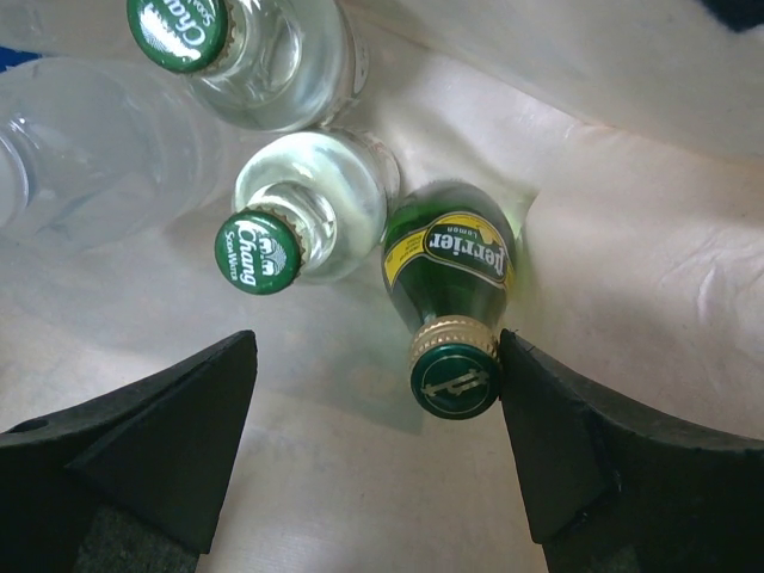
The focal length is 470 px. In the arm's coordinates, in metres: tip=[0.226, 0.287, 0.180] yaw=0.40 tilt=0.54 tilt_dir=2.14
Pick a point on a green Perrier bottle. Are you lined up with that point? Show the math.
Green Perrier bottle: pixel (449, 239)
Where the gripper would land: (390, 293)
Offset right in the image ≈ 0.023 m
Offset up in the image ≈ 0.022 m
Image right, in the arm's axes = (cos(yaw), sin(yaw)) = (cos(0.40), sin(0.40)) = (0.921, 0.389)
Image up, in the arm's axes = (-sin(yaw), cos(yaw)) = (-0.389, 0.921)
Move = offset right · image right + offset up · image up = 0.023 · (0.921, 0.389) + 0.022 · (-0.389, 0.921) = (0.013, 0.029) m
New position = tip + move = (0.226, 0.287) + (0.013, 0.029) = (0.239, 0.316) m
Length of the move = √(0.013² + 0.029²) = 0.032 m
Lined up (within 0.02 m)? 0.032 ≥ 0.02, so no
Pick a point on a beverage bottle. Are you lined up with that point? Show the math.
Beverage bottle: pixel (314, 193)
Where the gripper would land: (390, 293)
Offset right in the image ≈ -0.026 m
Offset up in the image ≈ 0.040 m
Image right, in the arm's axes = (cos(yaw), sin(yaw)) = (cos(0.40), sin(0.40)) = (0.921, 0.389)
Image up, in the arm's axes = (-sin(yaw), cos(yaw)) = (-0.389, 0.921)
Move = offset right · image right + offset up · image up = -0.026 · (0.921, 0.389) + 0.040 · (-0.389, 0.921) = (-0.040, 0.027) m
New position = tip + move = (0.226, 0.287) + (-0.040, 0.027) = (0.186, 0.314) m
Length of the move = √((-0.040)² + 0.027²) = 0.048 m
Lined up (within 0.02 m)? 0.048 ≥ 0.02, so no
